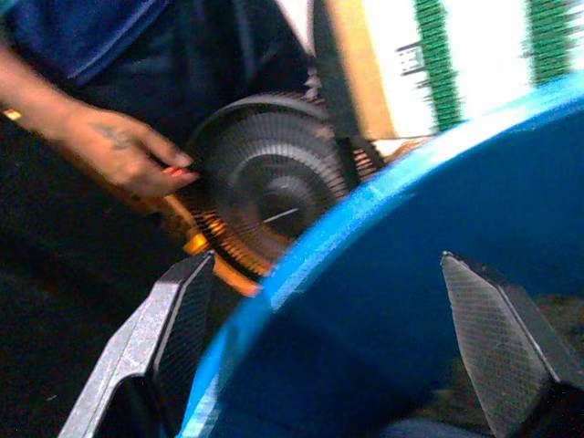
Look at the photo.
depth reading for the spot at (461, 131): 0.13 metres
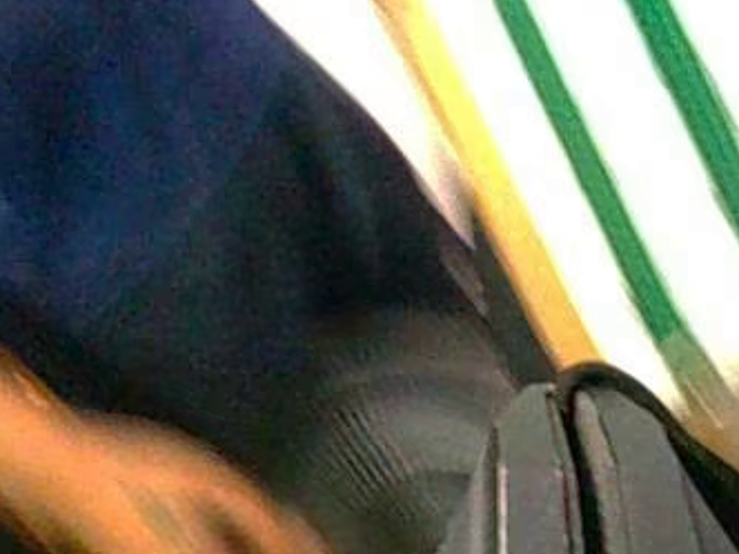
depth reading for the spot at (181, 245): 0.58 metres
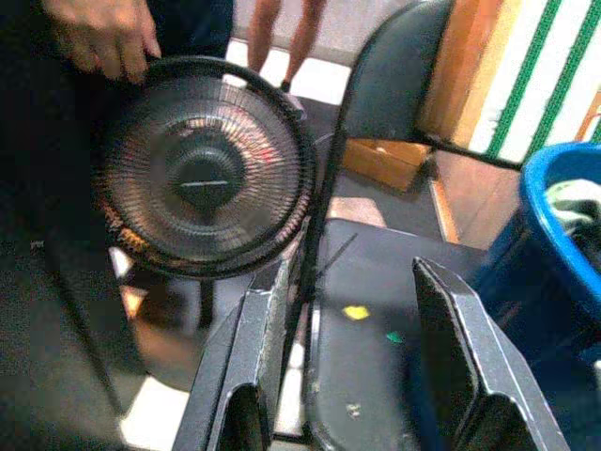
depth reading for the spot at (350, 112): 0.47 metres
